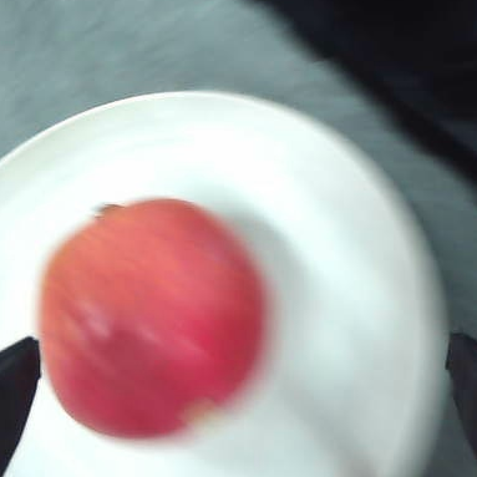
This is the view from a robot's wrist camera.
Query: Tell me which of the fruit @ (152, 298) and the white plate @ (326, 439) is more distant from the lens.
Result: The white plate is more distant.
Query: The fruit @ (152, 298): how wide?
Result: About 67 millimeters across.
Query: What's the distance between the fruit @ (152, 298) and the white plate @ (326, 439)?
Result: About 93 millimeters apart.
